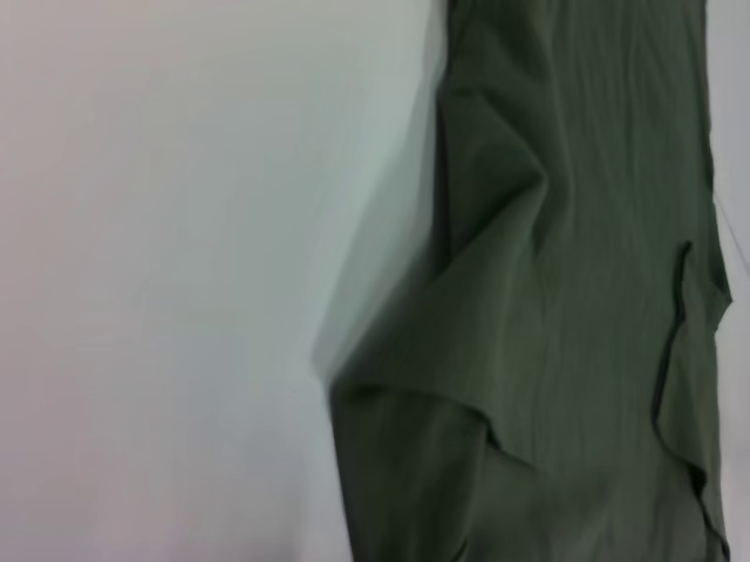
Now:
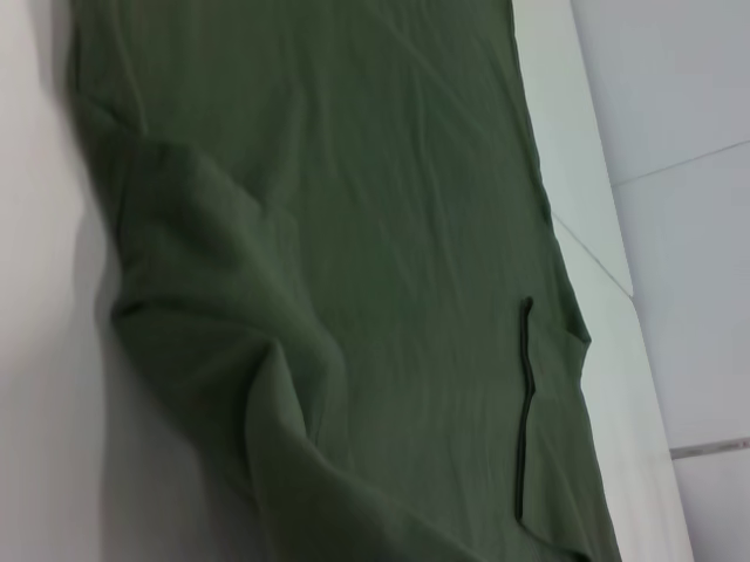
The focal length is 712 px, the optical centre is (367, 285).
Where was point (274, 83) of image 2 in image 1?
out of view
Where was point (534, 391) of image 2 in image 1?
[684, 320]
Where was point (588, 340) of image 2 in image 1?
[730, 300]
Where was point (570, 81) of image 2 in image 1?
[739, 72]
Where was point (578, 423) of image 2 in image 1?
[708, 368]
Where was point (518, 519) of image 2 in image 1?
[653, 417]
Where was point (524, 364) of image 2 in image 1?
[676, 296]
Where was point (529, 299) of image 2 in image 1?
[687, 242]
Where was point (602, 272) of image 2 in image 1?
[739, 258]
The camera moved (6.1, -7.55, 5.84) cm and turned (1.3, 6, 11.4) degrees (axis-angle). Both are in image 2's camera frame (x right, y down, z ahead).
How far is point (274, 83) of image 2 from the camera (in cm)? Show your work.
In image 1: out of view, so can't triangulate
Depth by eye ≈ 31.9 cm
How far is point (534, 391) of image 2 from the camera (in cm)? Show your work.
In image 1: (684, 320)
Lens distortion: small
Without the rotation = (684, 320) rotated by (-1.3, -6, -11.4) degrees = (601, 281)
Shift in y = 281 − 391 = -110 px
Pixels from centre = 281 − 285 = -4 px
Depth = (focal length × move down − pixels from centre × move ahead) ÷ shift = (712 × (-7.55) − (-4) × 5.84) ÷ (-110) = (-5375.6 − (-23.36)) ÷ (-110) = -5352.24 ÷ (-110) = 48.7 cm
